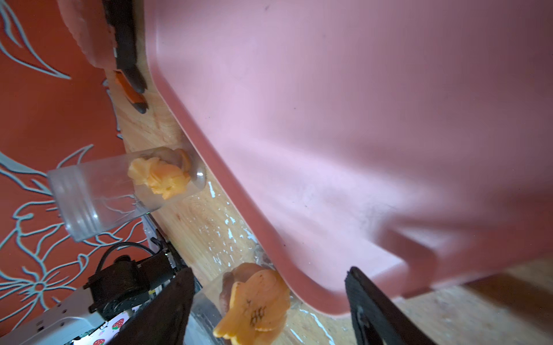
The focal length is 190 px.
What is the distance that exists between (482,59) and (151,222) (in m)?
0.66

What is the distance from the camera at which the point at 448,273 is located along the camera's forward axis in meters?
0.09

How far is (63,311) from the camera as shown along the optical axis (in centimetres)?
33.2

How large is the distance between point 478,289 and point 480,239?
0.02 metres

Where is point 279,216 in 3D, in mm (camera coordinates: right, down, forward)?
(7, 36, 154)

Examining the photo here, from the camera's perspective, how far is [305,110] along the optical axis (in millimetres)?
109

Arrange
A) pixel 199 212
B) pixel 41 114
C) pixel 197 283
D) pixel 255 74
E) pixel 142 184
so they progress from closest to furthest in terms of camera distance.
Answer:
pixel 255 74 < pixel 142 184 < pixel 199 212 < pixel 197 283 < pixel 41 114

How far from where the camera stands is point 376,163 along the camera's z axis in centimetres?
9.3

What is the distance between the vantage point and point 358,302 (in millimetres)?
85

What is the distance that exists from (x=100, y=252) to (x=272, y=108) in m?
0.81

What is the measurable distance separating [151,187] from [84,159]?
0.52 metres

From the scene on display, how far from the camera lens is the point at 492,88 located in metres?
0.06

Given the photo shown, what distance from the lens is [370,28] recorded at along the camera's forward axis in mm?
79

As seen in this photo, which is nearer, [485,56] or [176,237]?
[485,56]

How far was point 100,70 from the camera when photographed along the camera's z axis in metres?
0.51

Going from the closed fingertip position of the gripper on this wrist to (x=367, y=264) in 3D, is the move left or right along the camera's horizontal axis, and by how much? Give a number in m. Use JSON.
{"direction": "right", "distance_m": 0.055}

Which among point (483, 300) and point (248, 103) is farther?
point (248, 103)

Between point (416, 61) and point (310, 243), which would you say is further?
point (310, 243)

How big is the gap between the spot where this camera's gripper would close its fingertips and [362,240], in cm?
5.5

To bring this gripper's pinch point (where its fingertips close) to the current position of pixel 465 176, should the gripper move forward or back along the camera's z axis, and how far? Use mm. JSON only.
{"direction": "back", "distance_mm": 22}

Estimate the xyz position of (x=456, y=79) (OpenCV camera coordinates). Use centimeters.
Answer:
(6.4, -2.9, 6.7)

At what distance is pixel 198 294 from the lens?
17.2cm

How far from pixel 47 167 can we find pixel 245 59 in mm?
668

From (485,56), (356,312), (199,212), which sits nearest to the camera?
(485,56)

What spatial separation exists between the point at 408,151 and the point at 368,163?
17 millimetres

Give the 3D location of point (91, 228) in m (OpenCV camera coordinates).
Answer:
(-0.155, 0.048, 0.166)

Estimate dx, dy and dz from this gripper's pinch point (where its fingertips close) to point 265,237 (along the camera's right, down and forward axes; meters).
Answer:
(-0.005, 0.004, 0.069)
